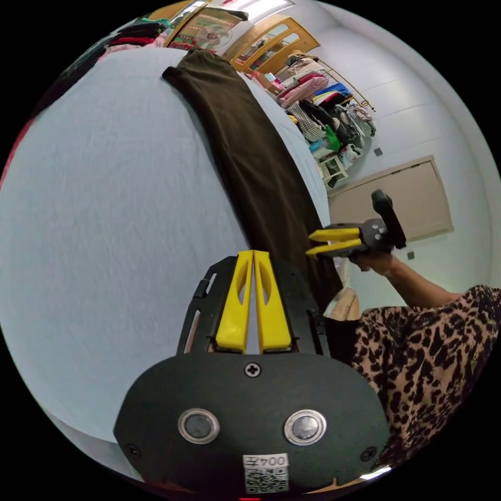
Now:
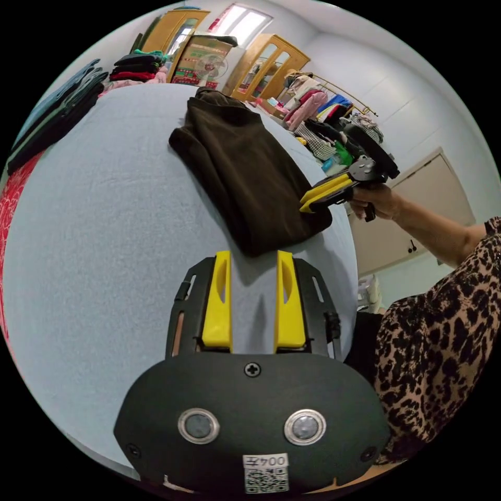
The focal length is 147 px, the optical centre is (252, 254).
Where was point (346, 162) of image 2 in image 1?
[334, 148]
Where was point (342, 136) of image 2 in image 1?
[334, 123]
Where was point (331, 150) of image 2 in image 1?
[321, 133]
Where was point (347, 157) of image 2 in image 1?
[336, 142]
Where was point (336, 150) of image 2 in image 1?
[326, 133]
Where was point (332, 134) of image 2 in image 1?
[325, 119]
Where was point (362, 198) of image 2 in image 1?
moved
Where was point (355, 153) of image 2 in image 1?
[345, 140]
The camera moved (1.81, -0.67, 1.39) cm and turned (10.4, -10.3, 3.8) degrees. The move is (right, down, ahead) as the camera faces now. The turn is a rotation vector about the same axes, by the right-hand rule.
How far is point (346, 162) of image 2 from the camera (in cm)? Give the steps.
In image 1: (334, 148)
Lens distortion: too large to triangulate
Depth by eye ≈ 134.4 cm
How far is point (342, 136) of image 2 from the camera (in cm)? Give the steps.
In image 1: (334, 123)
Lens distortion: too large to triangulate
Depth by eye ≈ 118.1 cm
